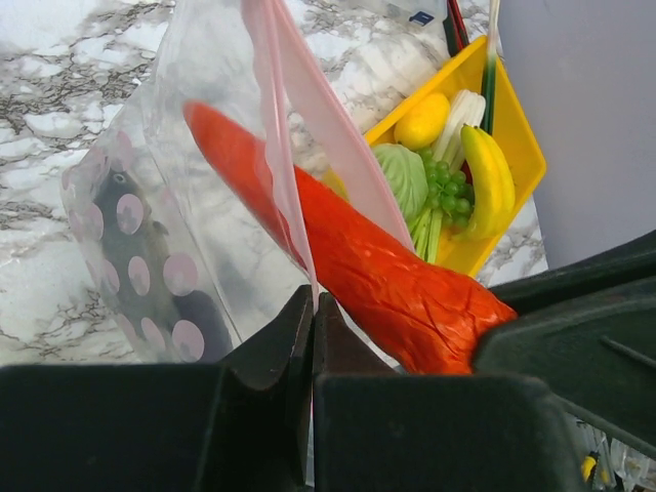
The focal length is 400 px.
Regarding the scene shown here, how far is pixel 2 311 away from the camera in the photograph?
0.316m

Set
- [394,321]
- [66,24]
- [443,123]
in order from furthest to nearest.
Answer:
1. [443,123]
2. [66,24]
3. [394,321]

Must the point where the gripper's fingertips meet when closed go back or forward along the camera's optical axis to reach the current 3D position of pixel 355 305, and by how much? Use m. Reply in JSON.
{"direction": "back", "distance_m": 0.022}

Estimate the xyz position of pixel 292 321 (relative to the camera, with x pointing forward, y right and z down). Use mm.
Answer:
(108, -10, 19)

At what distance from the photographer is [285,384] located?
6.4cm

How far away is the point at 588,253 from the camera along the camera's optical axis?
0.748 m

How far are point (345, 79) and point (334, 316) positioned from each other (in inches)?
18.65

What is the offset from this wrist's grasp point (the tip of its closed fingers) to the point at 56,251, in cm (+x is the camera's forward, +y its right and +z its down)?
(18.9, -22.7, -1.8)

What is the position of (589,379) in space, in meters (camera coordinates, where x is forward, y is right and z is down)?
(0.117, 0.076, 0.038)

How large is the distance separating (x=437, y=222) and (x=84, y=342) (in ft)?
1.449

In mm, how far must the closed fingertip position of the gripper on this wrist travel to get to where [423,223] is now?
433

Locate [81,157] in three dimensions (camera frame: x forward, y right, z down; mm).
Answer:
(351, -220, -83)

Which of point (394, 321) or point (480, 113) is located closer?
point (394, 321)

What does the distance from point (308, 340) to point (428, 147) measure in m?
0.505

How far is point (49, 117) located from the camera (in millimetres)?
339

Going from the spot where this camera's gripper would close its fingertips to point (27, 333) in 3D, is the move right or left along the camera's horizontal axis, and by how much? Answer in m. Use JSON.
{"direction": "left", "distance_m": 0.241}

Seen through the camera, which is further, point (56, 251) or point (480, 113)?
point (480, 113)

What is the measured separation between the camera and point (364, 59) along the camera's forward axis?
54.0cm

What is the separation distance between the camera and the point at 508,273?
705 mm

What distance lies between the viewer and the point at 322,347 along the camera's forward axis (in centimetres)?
9.0

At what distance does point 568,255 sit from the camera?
780 mm

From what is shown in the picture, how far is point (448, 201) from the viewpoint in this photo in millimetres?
532

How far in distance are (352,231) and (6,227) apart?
12.98 inches

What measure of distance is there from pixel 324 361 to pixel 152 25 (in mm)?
428

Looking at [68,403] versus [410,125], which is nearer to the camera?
[68,403]

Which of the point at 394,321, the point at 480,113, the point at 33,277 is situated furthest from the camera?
the point at 480,113
